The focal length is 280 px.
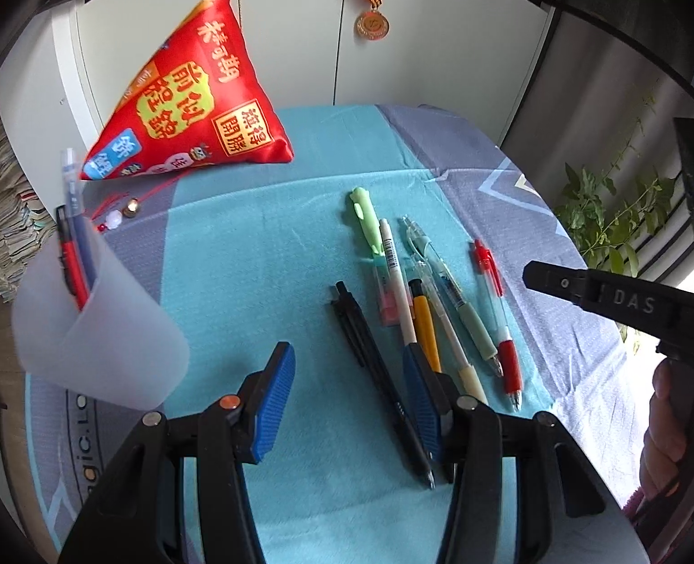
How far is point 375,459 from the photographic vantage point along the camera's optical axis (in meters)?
0.130

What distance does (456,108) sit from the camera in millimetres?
571

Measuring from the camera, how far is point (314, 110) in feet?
1.050

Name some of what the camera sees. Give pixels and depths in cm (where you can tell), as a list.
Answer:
- cup (99,341)
- black pen (375,369): 15.5 cm

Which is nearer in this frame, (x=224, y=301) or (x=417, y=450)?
(x=417, y=450)

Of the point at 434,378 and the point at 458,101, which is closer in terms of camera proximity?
the point at 434,378

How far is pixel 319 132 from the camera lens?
287mm

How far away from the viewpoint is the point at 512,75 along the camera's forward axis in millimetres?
479

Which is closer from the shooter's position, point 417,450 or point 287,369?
point 287,369

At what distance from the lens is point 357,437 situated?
0.136 metres

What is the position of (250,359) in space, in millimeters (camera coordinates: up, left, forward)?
(-47, 58, 154)

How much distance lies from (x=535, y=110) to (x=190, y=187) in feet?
2.896

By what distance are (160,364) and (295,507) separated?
105 mm

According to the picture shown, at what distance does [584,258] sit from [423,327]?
1.688 feet

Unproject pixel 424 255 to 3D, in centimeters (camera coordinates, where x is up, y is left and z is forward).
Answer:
(2.0, -5.8, 20.2)

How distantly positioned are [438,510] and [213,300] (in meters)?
0.195

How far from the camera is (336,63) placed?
428 millimetres

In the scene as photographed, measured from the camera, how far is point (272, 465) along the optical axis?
123 mm
